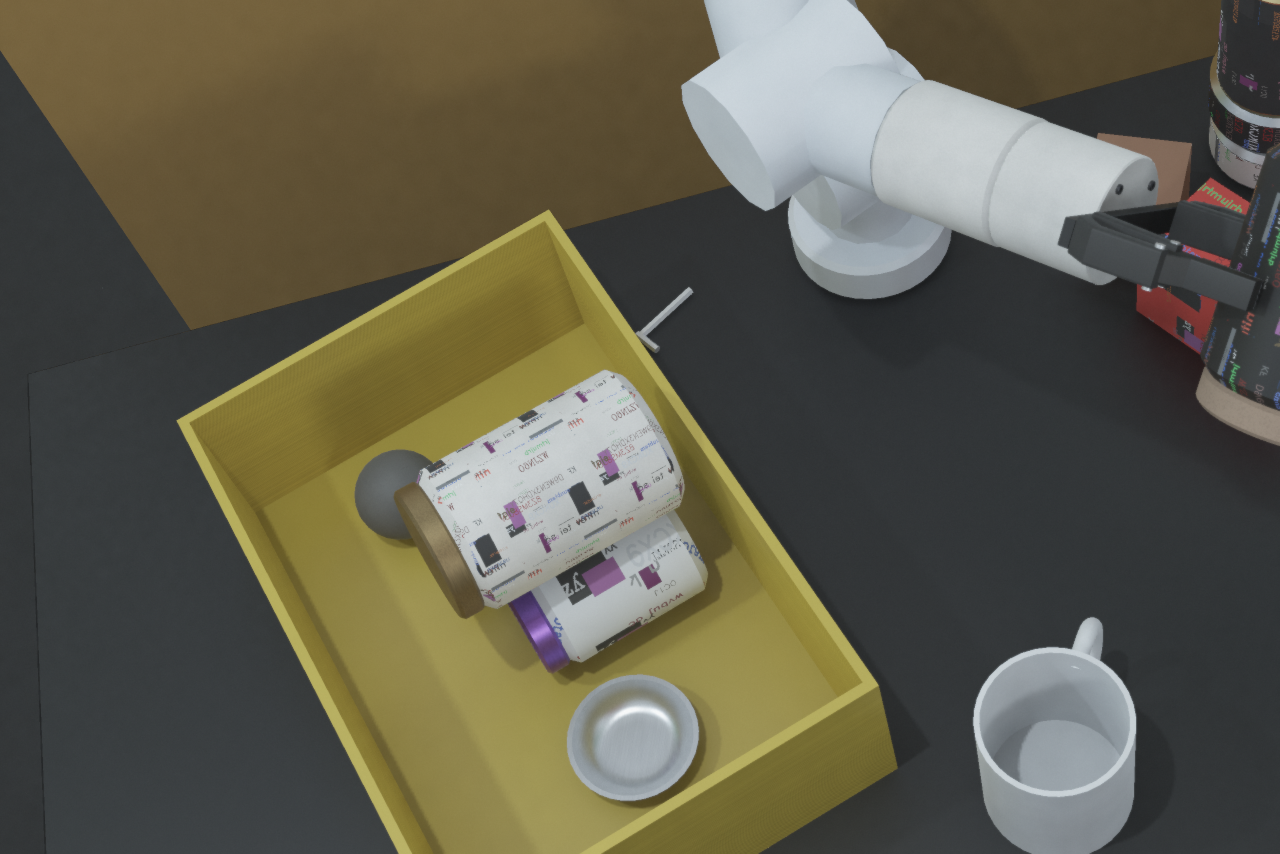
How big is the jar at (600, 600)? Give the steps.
Actual size ≈ 11.0 cm
Opposite edges: (529, 641), (695, 547)
Size in pixels = sqrt((695 - 529)^2 + (641 - 547)^2) = 191 px
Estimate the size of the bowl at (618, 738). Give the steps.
Actual size ≈ 7.6 cm
Opposite edges: (567, 738), (697, 738)
Size in pixels = 697 - 567 = 130 px
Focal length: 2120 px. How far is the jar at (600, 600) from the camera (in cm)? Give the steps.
Distance from the camera = focal length * actual size / size in pixels = 2120 * 11.0 / 191 = 122.1 cm
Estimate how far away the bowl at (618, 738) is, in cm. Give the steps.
Distance from the camera = focal length * actual size / size in pixels = 2120 * 7.6 / 130 = 123.9 cm
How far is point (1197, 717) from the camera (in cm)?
119.4
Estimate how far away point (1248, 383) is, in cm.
91.6
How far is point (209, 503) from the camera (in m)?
1.392
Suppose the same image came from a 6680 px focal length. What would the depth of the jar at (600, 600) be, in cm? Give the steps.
Distance from the camera = focal length * actual size / size in pixels = 6680 * 11.0 / 191 = 384.7 cm
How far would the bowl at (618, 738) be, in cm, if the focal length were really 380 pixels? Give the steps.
Distance from the camera = focal length * actual size / size in pixels = 380 * 7.6 / 130 = 22.2 cm
